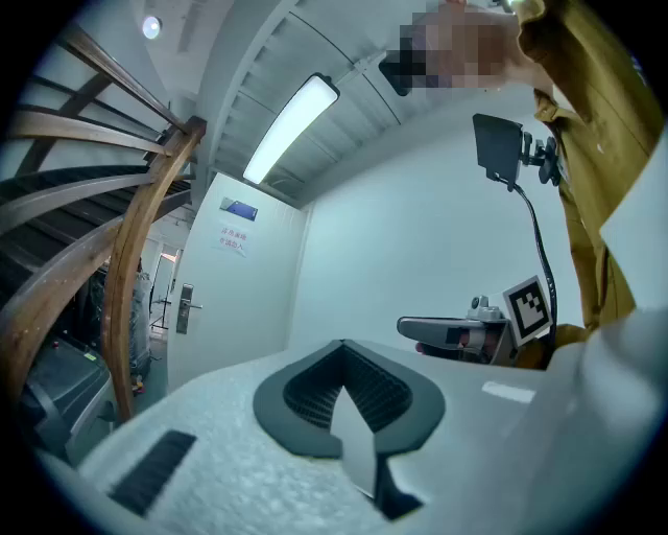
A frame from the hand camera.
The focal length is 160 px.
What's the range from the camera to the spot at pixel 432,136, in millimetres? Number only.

773

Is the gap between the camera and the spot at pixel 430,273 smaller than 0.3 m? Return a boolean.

False

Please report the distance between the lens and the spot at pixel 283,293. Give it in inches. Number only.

51.1

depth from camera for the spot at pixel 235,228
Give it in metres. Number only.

1.069

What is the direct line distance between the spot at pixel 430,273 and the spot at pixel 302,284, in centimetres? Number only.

95.5

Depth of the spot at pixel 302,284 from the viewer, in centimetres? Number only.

127.8

